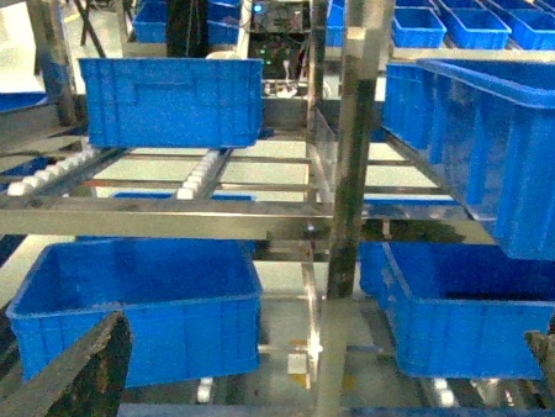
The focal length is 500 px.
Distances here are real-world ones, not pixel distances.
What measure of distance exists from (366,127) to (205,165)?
1.230 feet

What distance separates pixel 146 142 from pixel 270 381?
69.7cm

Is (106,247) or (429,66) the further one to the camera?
(106,247)

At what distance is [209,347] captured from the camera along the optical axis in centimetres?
92.1

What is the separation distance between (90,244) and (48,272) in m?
0.109

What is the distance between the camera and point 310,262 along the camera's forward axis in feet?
4.597

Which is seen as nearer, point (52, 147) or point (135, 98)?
point (135, 98)

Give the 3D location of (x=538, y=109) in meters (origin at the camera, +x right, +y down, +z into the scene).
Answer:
(0.241, -0.092, 0.450)

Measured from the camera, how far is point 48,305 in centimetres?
101.1

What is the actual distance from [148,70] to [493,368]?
0.854 meters

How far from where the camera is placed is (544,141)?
18.03 inches

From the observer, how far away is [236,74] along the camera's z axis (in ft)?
2.927

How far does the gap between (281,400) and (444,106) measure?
2.678ft

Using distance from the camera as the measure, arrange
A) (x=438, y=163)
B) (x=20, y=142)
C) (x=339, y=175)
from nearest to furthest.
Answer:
(x=339, y=175)
(x=438, y=163)
(x=20, y=142)

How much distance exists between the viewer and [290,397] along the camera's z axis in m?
1.231

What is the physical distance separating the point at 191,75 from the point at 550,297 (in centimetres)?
95.5

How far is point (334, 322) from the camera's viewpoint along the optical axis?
753 millimetres

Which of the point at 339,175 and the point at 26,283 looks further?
the point at 26,283

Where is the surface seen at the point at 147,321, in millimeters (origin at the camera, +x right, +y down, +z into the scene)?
(-223, 195, 868)

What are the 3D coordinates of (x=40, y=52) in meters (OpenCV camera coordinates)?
(-0.566, -0.374, 1.218)

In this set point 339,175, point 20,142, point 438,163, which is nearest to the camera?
point 339,175

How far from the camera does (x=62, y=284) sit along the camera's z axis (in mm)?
1098

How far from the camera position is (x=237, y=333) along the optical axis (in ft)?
3.036
